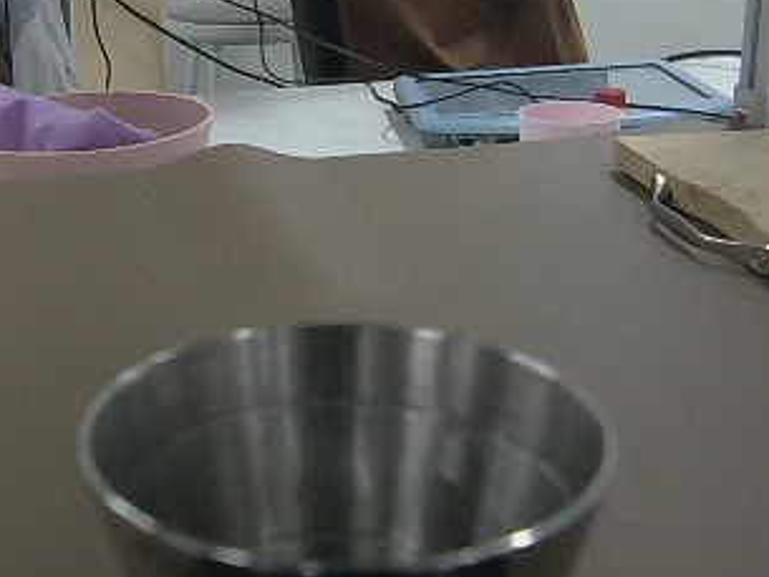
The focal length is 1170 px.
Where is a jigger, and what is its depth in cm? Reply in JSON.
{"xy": [346, 510], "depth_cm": 19.0}
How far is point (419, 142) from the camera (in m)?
1.15
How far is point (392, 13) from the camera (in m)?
1.73
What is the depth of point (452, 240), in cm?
55.8
